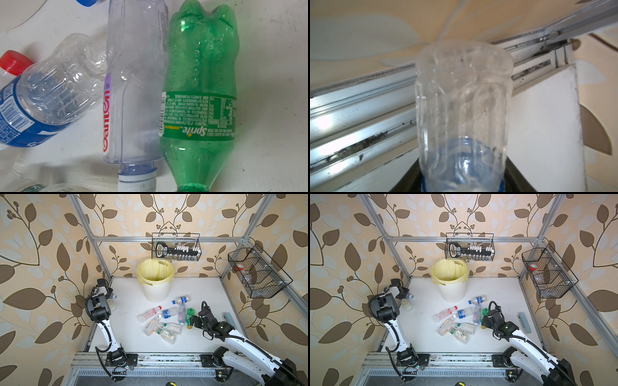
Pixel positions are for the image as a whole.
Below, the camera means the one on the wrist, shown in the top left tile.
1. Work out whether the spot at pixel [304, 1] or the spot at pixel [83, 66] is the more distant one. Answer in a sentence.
The spot at pixel [83, 66] is farther.
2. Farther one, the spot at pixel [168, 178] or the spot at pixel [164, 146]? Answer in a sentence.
I'd go with the spot at pixel [168, 178].
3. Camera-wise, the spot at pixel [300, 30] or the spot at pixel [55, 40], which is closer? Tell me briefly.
The spot at pixel [300, 30], I think.
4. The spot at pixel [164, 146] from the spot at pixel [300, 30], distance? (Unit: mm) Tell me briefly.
Around 148 mm, point to point.
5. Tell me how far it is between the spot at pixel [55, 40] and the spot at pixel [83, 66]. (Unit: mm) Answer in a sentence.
I'd say 118 mm.
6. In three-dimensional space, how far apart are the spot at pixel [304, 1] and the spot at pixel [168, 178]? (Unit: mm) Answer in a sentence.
They're about 201 mm apart.
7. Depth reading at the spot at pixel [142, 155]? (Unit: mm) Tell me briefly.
Estimated at 181 mm.
